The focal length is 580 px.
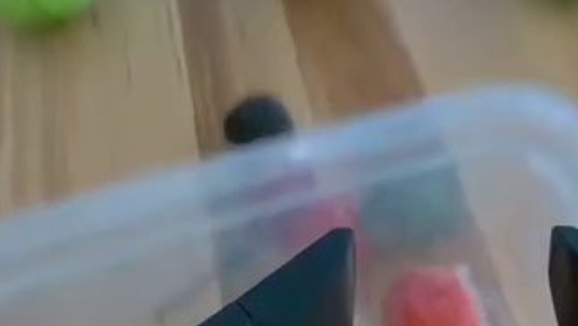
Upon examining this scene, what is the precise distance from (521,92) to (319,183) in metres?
0.08

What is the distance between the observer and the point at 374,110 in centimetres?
21.8

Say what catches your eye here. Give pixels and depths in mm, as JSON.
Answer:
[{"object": "tupperware", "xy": [573, 169], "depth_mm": 188}, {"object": "red berry", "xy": [432, 325], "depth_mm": 160}]

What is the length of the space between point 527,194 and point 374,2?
4.22 inches

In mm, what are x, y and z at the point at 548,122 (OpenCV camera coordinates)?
(94, -15, 198)

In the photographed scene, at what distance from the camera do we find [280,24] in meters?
0.25

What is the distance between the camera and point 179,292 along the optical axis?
0.20 meters

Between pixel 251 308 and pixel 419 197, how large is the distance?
0.13m

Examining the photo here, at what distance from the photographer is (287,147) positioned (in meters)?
0.22

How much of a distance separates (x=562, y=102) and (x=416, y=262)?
82 mm

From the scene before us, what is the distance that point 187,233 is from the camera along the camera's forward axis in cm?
21.2

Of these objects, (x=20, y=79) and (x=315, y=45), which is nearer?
(x=315, y=45)

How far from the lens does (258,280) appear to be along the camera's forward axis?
19.7cm

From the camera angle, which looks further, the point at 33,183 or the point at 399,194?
the point at 33,183

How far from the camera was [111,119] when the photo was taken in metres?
0.24

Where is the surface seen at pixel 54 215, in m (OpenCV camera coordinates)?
(-0.082, 0.019, 0.228)

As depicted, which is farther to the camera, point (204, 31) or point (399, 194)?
point (204, 31)

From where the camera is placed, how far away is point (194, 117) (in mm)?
236
